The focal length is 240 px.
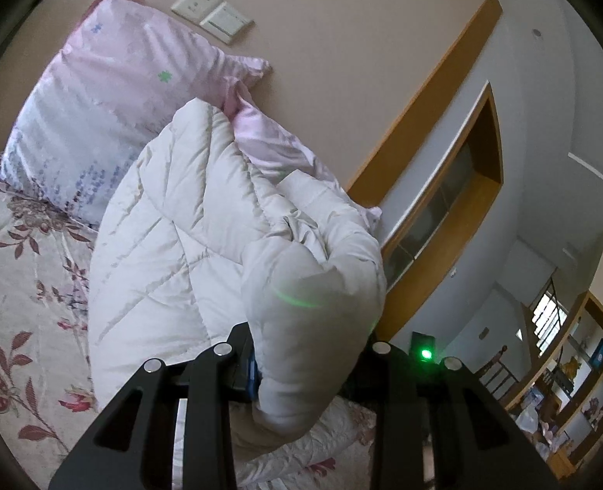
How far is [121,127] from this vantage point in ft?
0.85

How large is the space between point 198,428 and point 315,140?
618 mm

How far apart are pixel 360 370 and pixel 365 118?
67.9cm

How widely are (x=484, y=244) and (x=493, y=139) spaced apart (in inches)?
53.37

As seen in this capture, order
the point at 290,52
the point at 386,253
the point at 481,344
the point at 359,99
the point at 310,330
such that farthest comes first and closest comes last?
the point at 481,344 → the point at 386,253 → the point at 359,99 → the point at 290,52 → the point at 310,330

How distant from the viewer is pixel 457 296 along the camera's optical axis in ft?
7.18

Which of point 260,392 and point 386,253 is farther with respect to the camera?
point 386,253

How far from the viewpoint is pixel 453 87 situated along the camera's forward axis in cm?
65.1

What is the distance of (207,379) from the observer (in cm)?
6.1

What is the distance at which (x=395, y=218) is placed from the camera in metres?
0.88

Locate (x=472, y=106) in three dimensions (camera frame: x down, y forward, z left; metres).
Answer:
(-0.637, 0.749, -0.783)

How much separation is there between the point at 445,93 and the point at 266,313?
3.313ft

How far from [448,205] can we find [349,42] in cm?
159.2

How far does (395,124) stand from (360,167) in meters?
0.19

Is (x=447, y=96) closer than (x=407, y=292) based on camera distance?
Yes

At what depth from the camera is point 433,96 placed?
2.097ft

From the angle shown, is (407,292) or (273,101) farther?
(407,292)

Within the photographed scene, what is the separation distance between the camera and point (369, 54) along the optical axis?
48.4cm

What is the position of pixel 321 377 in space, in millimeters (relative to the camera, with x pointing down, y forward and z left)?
(41, 66, -6)

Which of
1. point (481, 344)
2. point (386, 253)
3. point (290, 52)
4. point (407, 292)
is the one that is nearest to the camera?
point (290, 52)

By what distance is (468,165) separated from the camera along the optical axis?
1.50 metres

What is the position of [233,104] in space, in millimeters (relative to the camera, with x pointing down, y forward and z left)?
(-265, 383, 129)

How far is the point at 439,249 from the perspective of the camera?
1649 millimetres
